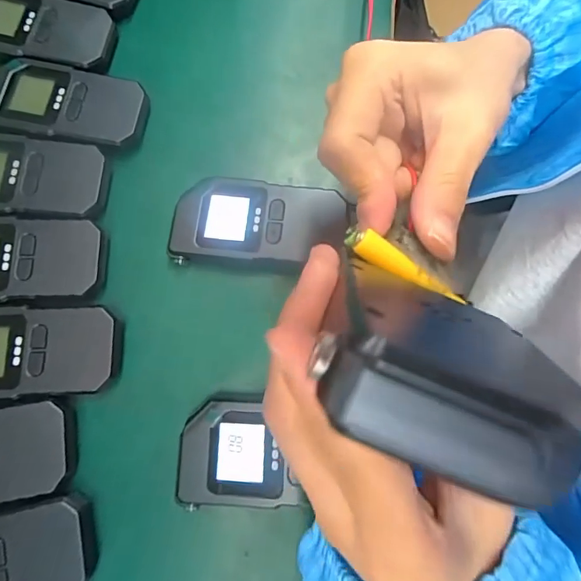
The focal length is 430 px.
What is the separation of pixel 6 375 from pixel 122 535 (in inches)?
4.88

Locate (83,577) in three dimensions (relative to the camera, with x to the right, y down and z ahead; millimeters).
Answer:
(-117, 157, 267)

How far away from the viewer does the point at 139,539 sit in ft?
0.98

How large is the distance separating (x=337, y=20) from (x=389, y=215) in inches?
10.79

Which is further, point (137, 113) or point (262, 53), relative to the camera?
point (262, 53)

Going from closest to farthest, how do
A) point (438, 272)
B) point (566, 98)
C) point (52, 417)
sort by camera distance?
1. point (438, 272)
2. point (566, 98)
3. point (52, 417)

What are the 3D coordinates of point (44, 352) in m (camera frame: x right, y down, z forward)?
(-0.156, 0.037, 0.277)

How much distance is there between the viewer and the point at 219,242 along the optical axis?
287 millimetres

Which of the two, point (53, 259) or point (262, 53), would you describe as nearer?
point (53, 259)

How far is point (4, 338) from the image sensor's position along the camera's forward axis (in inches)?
10.91

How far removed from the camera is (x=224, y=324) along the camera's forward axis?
0.32 m

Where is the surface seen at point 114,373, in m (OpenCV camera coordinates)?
(-0.113, 0.050, 0.283)

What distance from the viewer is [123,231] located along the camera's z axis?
0.987ft

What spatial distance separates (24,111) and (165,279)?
0.519 feet

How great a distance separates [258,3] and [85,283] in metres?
0.27

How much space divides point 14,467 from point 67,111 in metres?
0.23

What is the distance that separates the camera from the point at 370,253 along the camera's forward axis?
15.3 cm

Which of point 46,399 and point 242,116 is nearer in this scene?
point 46,399

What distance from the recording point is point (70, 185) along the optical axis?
0.945ft

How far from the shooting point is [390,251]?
0.15m

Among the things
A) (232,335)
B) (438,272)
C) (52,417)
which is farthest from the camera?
(232,335)

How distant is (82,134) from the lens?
0.29 m

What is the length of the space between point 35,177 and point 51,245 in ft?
0.17
